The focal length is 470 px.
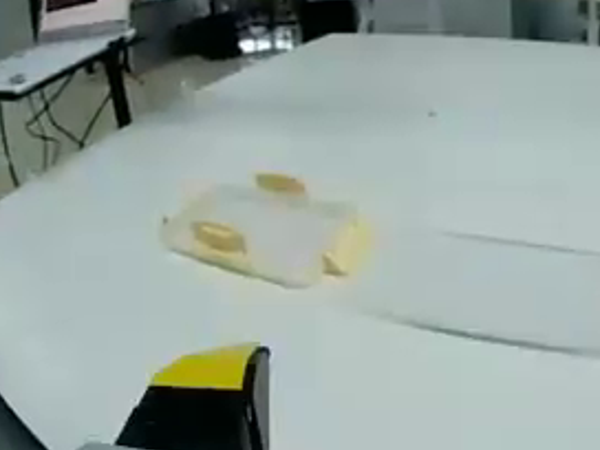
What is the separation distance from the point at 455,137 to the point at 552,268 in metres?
0.270

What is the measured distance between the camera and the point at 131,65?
192.20 inches

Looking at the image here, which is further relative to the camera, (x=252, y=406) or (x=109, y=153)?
(x=109, y=153)

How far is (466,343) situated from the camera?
279 millimetres

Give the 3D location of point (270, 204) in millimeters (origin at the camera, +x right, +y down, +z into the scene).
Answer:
(-29, -19, 454)

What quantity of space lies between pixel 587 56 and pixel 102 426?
41.89 inches

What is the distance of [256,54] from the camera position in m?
4.749

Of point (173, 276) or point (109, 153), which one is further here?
point (109, 153)

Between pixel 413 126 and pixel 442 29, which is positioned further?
pixel 442 29

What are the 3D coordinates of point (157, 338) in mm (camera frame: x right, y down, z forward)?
(-109, 84, 331)

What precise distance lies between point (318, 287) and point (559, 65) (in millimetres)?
752

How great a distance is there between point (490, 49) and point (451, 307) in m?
0.842

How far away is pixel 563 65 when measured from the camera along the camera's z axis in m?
0.784

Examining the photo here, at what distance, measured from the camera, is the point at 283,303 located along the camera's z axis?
34.6 cm

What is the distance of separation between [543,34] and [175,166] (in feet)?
7.932

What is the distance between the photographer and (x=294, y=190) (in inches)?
17.25

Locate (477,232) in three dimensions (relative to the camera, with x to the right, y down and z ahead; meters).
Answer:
(0.148, 0.008, 0.374)

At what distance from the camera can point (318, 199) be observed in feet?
1.458

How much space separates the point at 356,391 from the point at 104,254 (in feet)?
0.945

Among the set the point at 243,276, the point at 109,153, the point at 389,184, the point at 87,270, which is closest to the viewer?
the point at 243,276

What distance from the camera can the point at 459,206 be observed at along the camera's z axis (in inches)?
16.33

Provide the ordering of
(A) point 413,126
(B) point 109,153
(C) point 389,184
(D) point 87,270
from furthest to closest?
(B) point 109,153 → (A) point 413,126 → (C) point 389,184 → (D) point 87,270

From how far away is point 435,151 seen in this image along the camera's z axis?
52.3 centimetres
